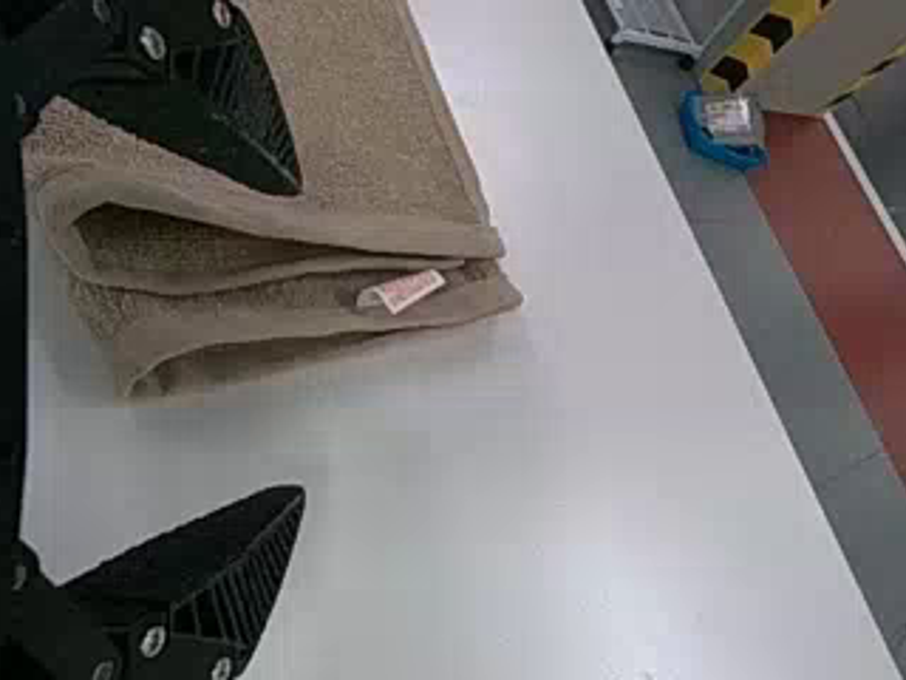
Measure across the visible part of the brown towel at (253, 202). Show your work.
Real size ≈ 16.9 cm
Opposite edges: (71, 271), (453, 128)
Size in the image = √((453 − 71)² + (271 − 128)²) = 408 px
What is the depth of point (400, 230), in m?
0.244
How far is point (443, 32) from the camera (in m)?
0.365
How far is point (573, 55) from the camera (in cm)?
42.2
